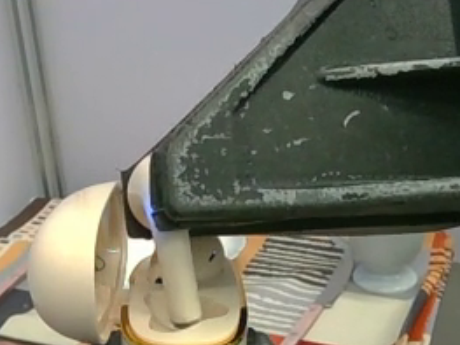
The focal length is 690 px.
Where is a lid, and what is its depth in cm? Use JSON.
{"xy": [76, 260], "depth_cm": 11.1}
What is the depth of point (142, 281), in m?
0.125
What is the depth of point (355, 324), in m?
0.633
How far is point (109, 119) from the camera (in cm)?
93.2
